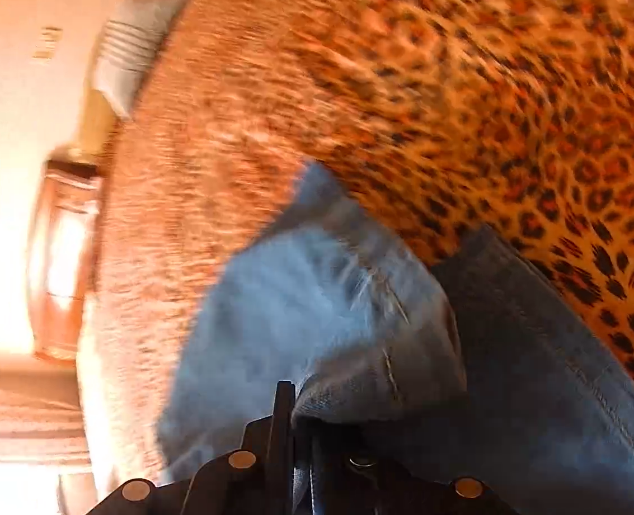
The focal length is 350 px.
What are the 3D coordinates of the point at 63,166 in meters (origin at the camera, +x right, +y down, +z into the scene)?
(-1.080, -0.434, 1.153)

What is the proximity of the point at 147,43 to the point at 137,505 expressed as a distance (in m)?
1.182

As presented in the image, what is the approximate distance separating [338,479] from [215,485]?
0.095 ft

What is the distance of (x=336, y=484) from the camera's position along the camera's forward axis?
6.7 centimetres

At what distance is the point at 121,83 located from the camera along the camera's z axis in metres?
0.874

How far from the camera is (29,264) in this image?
1.300m

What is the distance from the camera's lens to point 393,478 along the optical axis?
6.6 centimetres

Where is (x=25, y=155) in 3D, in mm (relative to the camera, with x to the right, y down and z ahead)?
(-1209, -487, 1011)

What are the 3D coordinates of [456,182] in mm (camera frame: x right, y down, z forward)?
(71, -39, 162)

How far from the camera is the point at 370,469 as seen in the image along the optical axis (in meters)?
0.070

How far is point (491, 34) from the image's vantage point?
0.148 m

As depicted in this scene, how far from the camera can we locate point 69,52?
0.853m

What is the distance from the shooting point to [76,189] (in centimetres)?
122.5

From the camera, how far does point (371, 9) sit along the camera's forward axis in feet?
0.714
